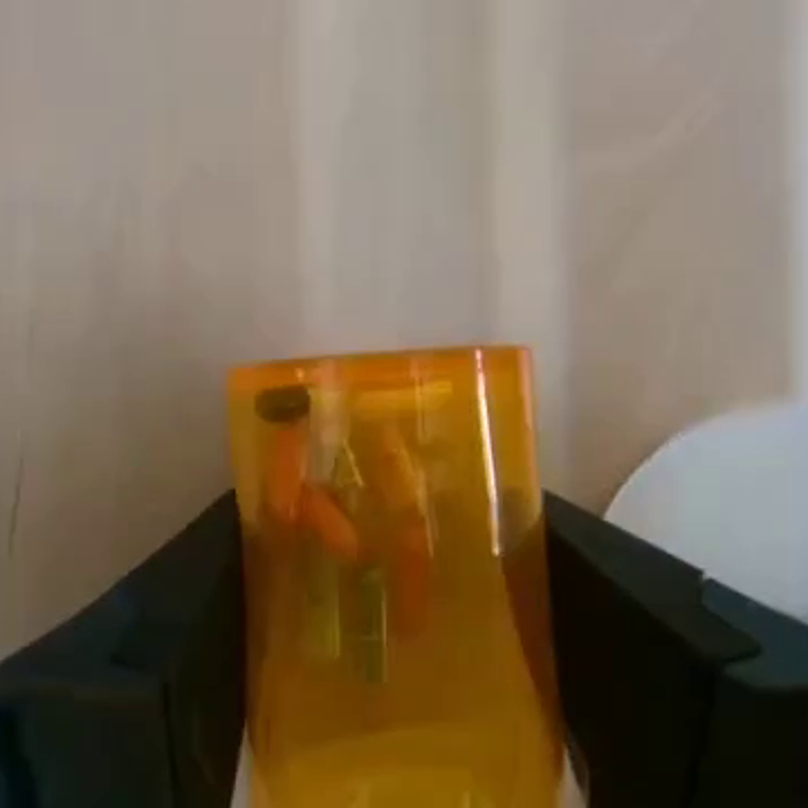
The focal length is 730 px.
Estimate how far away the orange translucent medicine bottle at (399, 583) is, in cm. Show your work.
True size ~ 3.5 cm
Edges: (246, 593), (544, 575)
Apparent size = sqrt((544 - 246)**2 + (593 - 575)**2) = 299 px
Distance from the camera = focal length * true size / apparent size = 730 * 3.5 / 299 = 8.5 cm
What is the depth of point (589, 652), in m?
0.080
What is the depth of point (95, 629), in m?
0.065
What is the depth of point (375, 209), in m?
0.105
